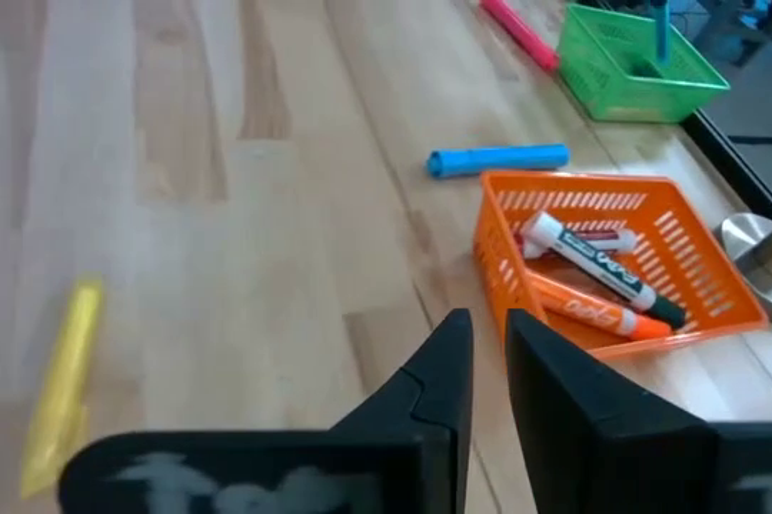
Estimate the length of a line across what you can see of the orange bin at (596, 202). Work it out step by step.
Physical size ~ 15.6 cm
Edge pixels: (478, 262), (738, 274)
Apparent size = sqrt((738 - 478)**2 + (274 - 262)**2) = 260 px
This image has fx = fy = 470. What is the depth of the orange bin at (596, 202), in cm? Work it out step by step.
Depth = focal length * physical size / apparent size = 470 * 15.6 / 260 = 28.2 cm
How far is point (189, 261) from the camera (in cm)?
22.8
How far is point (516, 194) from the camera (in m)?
0.27
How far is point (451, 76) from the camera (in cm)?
40.4
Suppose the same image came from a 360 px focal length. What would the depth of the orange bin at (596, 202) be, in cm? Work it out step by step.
Depth = focal length * physical size / apparent size = 360 * 15.6 / 260 = 21.6 cm
